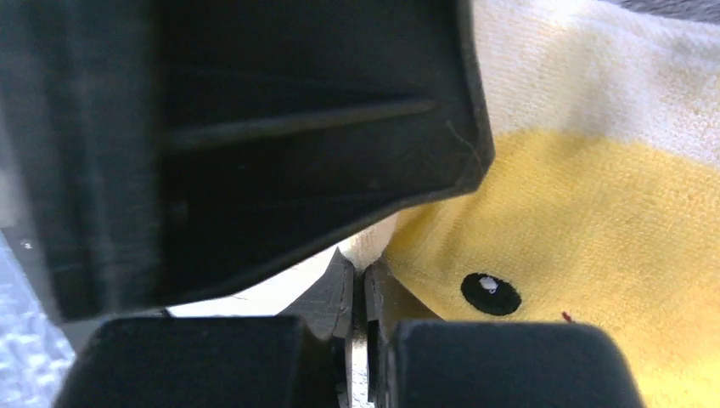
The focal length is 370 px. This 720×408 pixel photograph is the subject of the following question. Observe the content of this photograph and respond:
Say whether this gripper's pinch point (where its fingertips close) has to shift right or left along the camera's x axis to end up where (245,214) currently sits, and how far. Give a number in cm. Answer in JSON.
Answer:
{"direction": "left", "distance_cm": 1.8}

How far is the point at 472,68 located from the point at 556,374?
5.5 cm

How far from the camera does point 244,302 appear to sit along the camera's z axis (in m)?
0.186

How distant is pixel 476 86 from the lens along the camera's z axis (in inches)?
2.81

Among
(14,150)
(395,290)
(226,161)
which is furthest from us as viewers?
(395,290)

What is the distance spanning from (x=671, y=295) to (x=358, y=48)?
12.0cm

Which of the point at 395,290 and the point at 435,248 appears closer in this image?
the point at 395,290

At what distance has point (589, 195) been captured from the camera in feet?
0.367

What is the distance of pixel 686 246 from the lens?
10.6 centimetres

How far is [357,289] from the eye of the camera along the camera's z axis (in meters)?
0.100

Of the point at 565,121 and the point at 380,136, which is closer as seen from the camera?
the point at 380,136

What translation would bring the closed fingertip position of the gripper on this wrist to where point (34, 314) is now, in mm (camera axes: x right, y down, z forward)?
(-263, 68, 143)

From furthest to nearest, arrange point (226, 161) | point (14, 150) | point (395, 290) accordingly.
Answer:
1. point (395, 290)
2. point (226, 161)
3. point (14, 150)

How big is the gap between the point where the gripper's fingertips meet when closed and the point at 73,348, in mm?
273

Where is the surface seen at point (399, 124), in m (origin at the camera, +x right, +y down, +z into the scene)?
(0.007, -0.015, 0.067)

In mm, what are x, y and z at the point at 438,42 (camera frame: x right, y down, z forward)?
(13, -28, 61)

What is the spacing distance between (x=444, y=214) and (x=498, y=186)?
0.065ft

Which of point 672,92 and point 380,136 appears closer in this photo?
point 380,136

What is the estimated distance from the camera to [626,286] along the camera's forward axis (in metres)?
0.114

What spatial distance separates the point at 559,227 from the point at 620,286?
26 millimetres

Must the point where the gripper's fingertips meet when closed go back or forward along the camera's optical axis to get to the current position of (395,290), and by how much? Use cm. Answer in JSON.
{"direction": "back", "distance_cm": 5.4}

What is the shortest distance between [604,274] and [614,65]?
0.063 meters

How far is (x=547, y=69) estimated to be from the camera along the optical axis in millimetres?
111

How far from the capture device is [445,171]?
0.082 meters

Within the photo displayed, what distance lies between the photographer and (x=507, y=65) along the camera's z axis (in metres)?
0.114

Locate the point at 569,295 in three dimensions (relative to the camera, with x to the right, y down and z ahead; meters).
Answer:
(0.067, 0.028, 0.120)
